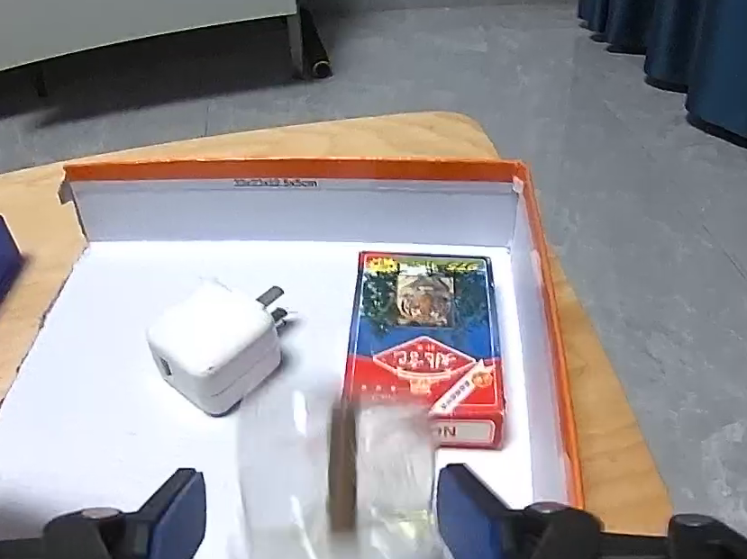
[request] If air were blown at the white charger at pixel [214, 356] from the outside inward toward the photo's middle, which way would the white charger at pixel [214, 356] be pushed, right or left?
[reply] right
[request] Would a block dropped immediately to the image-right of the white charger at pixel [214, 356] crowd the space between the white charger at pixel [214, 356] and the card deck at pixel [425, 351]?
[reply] yes
